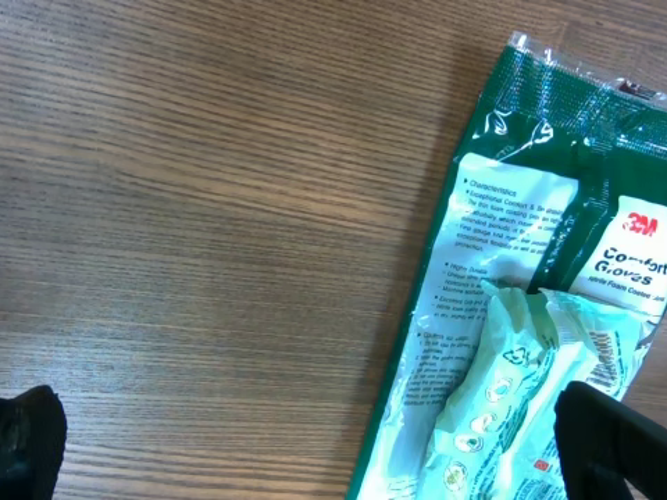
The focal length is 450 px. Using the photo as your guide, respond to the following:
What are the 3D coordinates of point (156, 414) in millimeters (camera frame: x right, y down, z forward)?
(-81, 75, 202)

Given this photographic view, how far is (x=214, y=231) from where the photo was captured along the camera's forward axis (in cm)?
17.9

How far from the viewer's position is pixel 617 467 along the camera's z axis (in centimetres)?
7.7

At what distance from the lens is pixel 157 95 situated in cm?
16.0

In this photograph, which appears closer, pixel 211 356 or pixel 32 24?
pixel 32 24

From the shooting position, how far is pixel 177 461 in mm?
212

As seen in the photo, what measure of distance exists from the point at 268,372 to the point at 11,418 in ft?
0.462

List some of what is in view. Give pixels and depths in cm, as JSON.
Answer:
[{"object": "glove package", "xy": [557, 306], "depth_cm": 18.9}]

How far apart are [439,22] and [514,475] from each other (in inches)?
7.70

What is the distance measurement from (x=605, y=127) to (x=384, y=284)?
11.1 cm

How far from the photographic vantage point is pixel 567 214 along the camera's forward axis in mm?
190

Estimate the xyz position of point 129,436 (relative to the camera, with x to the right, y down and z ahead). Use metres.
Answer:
(-0.094, 0.086, 0.204)

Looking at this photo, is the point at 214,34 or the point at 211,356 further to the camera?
the point at 211,356

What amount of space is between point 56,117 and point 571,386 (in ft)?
0.582

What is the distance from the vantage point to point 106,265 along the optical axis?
0.177 meters

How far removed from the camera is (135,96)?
159mm

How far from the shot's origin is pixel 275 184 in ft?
0.582

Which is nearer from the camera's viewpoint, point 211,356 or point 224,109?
point 224,109
